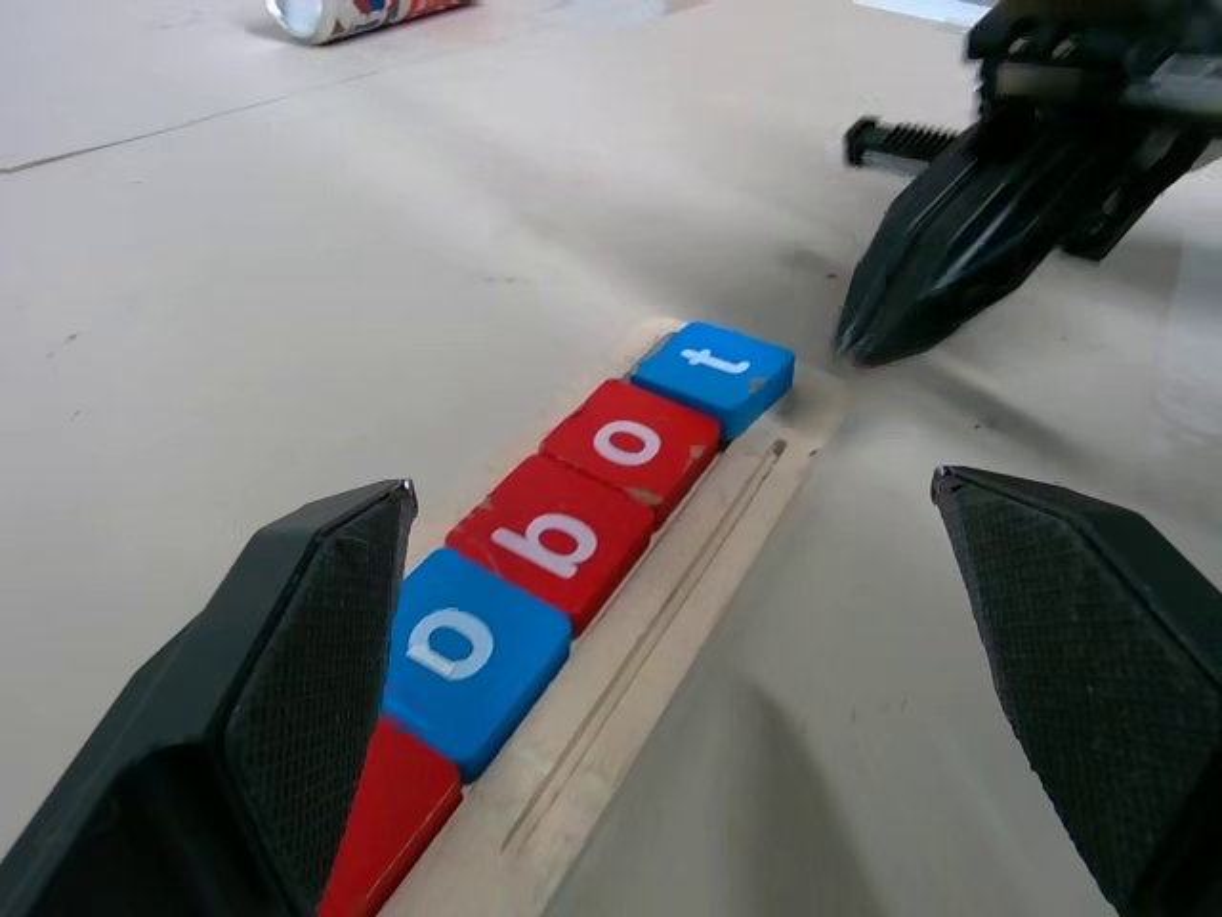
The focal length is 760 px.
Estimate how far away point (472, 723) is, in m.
0.116
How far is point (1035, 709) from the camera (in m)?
0.080
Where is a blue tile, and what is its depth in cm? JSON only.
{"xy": [478, 644], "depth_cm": 12.5}
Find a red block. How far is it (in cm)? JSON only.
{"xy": [558, 533], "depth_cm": 14.4}
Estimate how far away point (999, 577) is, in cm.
8.6
